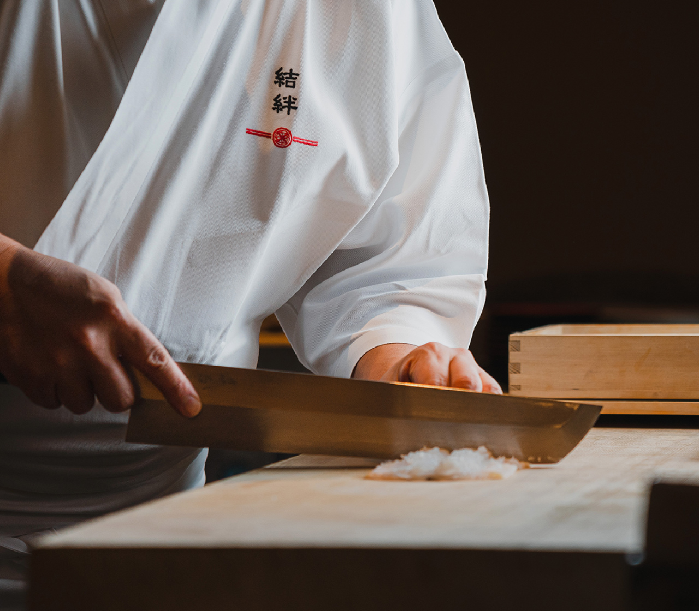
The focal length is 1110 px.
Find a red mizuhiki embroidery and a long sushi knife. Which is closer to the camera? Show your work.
Red mizuhiki embroidery: at (282, 137), depth ≈ 89.1 cm
Long sushi knife: at (354, 415), depth ≈ 73.4 cm
Depths: 73.4 < 89.1
Closer: long sushi knife
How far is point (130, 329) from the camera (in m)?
0.710
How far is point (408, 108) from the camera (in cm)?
98.9
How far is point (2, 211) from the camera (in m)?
0.834
